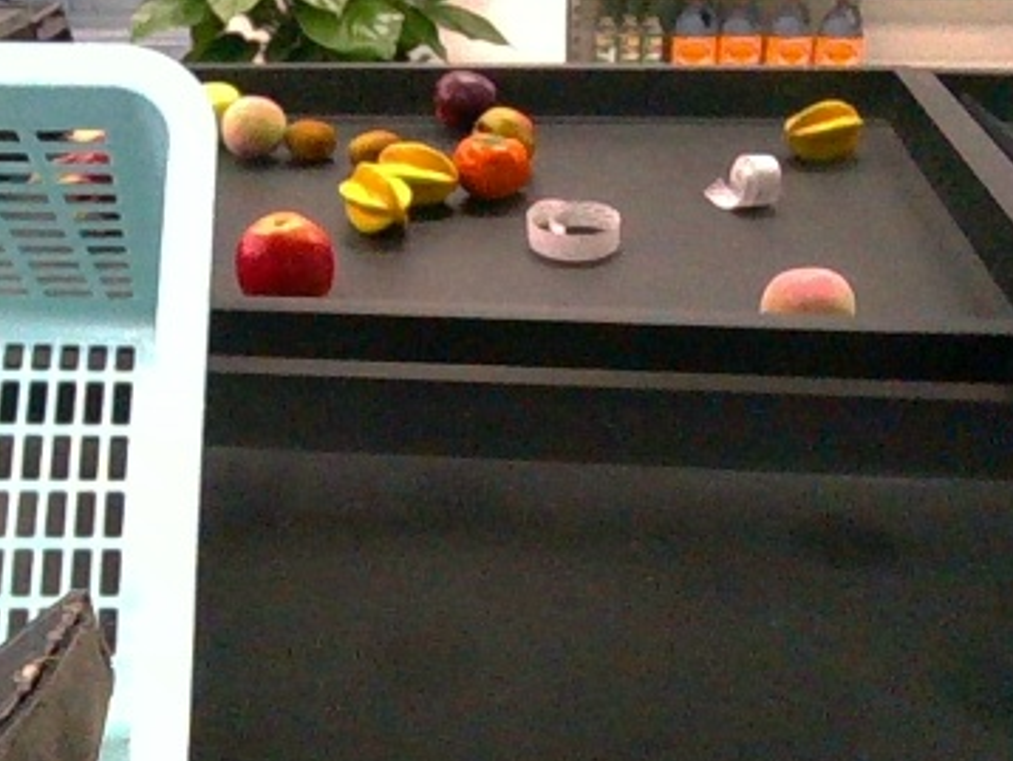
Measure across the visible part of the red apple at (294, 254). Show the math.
Physical size ≈ 9.0 cm
Edge pixels: (236, 254), (335, 254)
Apparent size = 335 - 236 = 99 px
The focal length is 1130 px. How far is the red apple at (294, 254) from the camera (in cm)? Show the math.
Depth = focal length · physical size / apparent size = 1130 · 9.0 / 99 = 102.7 cm
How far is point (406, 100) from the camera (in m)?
1.548
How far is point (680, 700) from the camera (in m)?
0.646
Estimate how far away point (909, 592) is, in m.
0.714
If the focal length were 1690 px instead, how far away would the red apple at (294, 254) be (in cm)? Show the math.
Depth = focal length · physical size / apparent size = 1690 · 9.0 / 99 = 153.6 cm
